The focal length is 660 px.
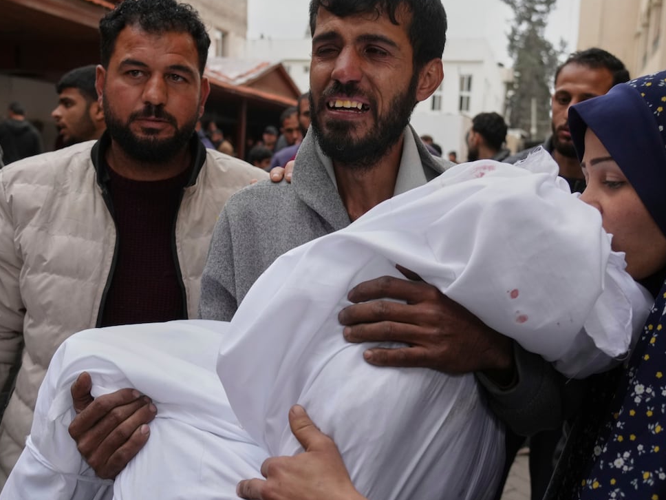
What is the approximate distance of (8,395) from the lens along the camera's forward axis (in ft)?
7.38

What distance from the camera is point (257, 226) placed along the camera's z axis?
1.70 m

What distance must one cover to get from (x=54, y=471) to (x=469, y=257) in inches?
37.9

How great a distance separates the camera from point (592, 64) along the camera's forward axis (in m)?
3.49

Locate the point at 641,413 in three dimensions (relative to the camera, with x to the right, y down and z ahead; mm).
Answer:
(501, 265, 1071)

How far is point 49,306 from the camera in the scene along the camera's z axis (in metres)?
1.97

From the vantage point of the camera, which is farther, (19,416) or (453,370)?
(19,416)

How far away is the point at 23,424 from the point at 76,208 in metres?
0.66

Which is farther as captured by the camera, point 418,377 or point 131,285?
point 131,285

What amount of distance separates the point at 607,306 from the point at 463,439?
34cm

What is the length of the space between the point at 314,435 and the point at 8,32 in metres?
12.5

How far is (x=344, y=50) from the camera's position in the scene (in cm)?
168

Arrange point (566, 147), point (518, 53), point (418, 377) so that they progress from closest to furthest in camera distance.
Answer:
1. point (418, 377)
2. point (566, 147)
3. point (518, 53)

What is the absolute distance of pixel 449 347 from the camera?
3.71 feet

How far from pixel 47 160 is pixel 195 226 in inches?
20.3

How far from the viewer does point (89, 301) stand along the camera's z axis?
1.98 meters

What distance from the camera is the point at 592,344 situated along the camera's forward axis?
113cm

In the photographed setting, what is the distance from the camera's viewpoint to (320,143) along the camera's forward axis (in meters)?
1.72

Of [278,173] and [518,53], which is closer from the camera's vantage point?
[278,173]

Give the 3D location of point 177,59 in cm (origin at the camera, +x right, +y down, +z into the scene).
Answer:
(-50, -62, 216)

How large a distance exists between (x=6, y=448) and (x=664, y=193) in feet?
6.29

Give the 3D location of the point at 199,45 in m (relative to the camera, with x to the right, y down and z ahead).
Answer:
(-0.45, -0.70, 2.28)

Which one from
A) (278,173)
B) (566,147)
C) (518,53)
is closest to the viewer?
(278,173)
